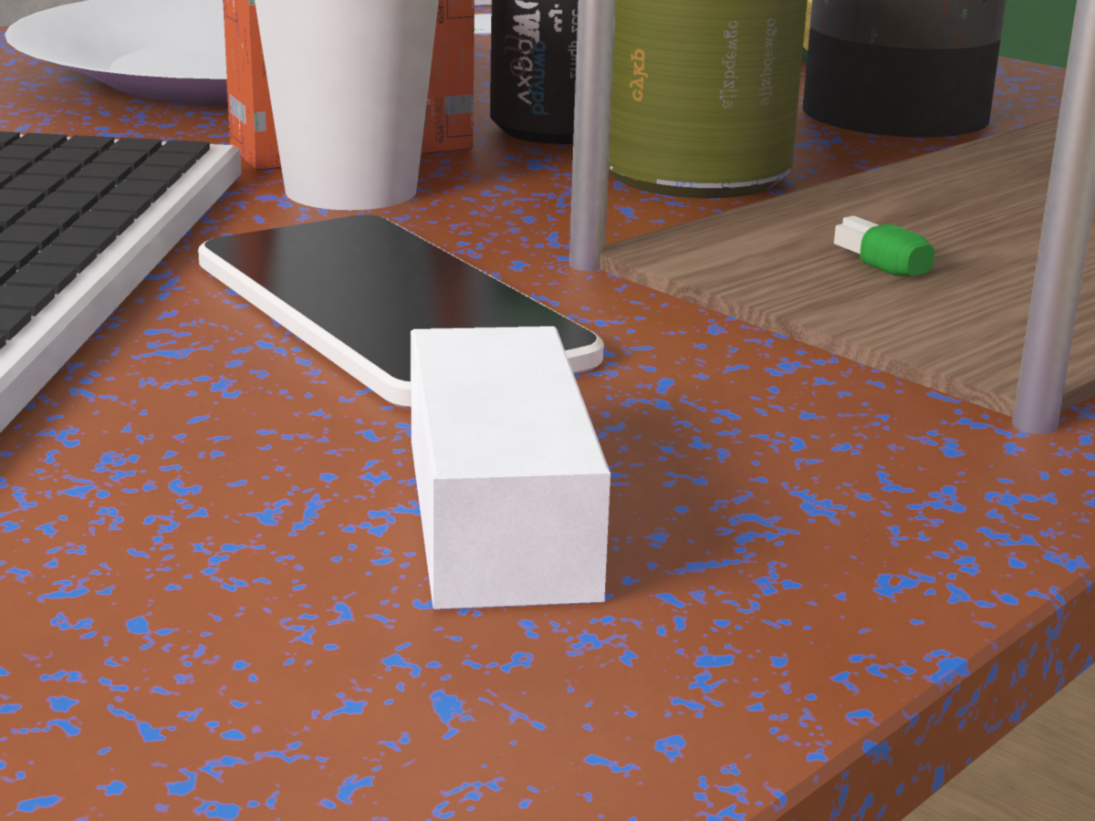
1. Which is closer: the box at column 506, row 470, the phone at column 376, row 295?
The box is closer.
2. Seen from the camera, which is farther off, the plug at column 886, row 246 or point column 972, row 417?
My answer is the plug at column 886, row 246.
3. What depth does the camera see point column 134, row 493 at? No need to be exact.
It's roughly 41cm from the lens.
